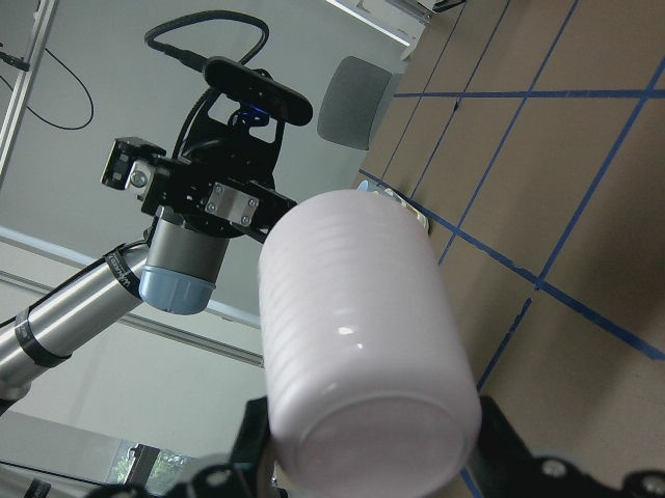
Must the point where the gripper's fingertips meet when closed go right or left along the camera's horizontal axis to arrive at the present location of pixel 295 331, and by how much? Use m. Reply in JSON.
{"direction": "left", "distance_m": 0.023}

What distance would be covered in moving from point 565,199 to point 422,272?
1.699 ft

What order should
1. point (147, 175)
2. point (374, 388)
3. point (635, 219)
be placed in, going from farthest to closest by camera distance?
point (635, 219) > point (147, 175) > point (374, 388)

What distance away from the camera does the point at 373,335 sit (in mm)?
125

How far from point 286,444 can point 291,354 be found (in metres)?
0.023

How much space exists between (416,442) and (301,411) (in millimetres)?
31

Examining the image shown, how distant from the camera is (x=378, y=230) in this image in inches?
6.19

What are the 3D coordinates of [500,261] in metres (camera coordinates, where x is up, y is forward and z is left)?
(-0.018, 0.668, -0.229)

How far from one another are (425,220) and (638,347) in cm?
51.1

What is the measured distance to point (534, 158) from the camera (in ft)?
2.246

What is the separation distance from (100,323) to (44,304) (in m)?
0.072

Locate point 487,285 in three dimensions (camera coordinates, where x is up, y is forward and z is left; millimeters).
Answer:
(-51, 675, -214)

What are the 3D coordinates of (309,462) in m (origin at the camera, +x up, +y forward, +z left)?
(-0.056, 0.127, 0.007)

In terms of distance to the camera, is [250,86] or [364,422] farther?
[250,86]

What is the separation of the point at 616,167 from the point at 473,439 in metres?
0.514

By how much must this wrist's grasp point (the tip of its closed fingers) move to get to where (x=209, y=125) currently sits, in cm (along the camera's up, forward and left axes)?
(15.2, 20.5, 10.6)

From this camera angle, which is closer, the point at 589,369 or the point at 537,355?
the point at 589,369

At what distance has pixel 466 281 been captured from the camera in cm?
72.7

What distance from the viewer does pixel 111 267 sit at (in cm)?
56.9

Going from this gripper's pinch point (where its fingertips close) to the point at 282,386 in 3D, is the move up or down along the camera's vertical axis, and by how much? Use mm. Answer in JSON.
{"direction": "up", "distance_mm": 21}

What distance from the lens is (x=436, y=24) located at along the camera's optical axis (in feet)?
4.301

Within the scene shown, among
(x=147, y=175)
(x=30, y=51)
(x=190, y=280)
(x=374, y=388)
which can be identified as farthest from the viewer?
(x=30, y=51)

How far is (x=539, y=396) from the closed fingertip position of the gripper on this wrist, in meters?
0.425

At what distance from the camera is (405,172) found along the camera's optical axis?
1117 mm

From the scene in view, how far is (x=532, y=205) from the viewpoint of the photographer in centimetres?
65.1

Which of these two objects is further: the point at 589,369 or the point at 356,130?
the point at 356,130

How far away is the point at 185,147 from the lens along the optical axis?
1.132 ft
